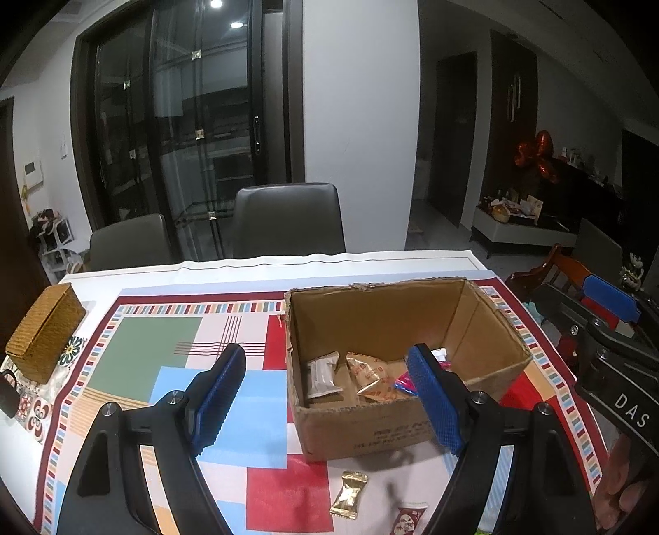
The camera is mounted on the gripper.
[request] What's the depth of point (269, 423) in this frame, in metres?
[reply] 0.286 m, roughly.
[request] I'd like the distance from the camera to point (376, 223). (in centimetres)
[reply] About 140.7 cm from the camera.
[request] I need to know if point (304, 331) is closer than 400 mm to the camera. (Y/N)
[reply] Y
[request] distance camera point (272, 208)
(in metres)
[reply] I'd say 0.838 m.
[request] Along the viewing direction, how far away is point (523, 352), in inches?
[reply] Looks like 7.6 in.
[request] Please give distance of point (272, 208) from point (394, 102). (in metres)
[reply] 0.852 m
